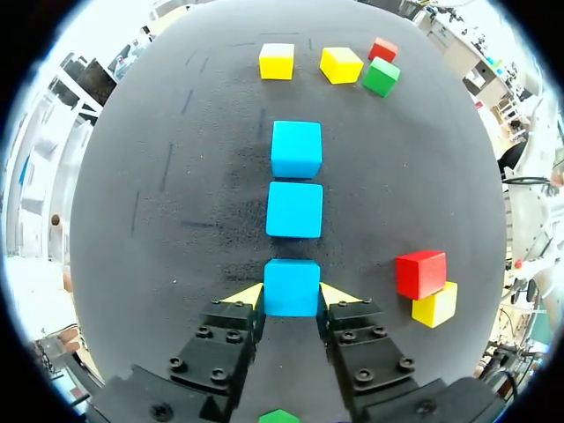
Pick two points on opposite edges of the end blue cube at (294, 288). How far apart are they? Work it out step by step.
Actual span ≈ 3.0 cm
Edges: (263, 288), (319, 288)
Span in the image = 319 - 263 = 56 px
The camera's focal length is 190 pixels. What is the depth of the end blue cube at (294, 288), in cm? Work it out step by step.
Distance = focal length * actual span / span in the image = 190 * 3.0 / 56 = 10.2 cm
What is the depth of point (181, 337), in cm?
11.4
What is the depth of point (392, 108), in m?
0.149
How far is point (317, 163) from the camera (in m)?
0.108
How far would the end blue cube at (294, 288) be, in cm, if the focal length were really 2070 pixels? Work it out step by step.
Distance = focal length * actual span / span in the image = 2070 * 3.0 / 56 = 110.9 cm
